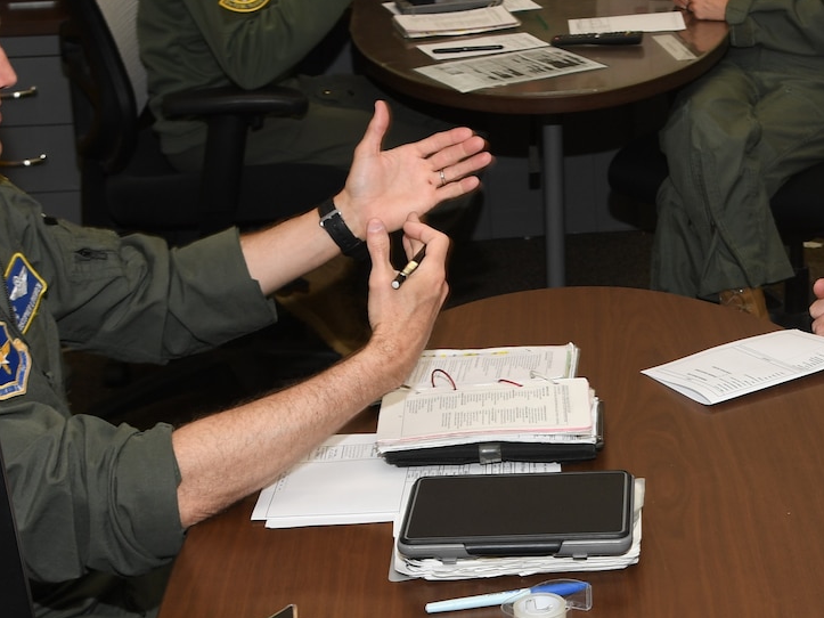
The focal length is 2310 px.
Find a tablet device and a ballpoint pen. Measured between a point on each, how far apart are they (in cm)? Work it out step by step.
Tablet device: at (519, 517), depth ≈ 197.2 cm
Ballpoint pen: at (503, 596), depth ≈ 191.5 cm
Offset in the image plane ≈ 6.3 cm
Depth offset = 197.2 - 191.5 = 5.7 cm
Distance = sqrt(offset in the image plane^2 + depth offset^2) = sqrt(6.3^2 + 5.7^2) = 8.5 cm
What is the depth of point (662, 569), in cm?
196.5
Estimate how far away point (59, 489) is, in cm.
196.9
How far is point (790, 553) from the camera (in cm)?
197.7
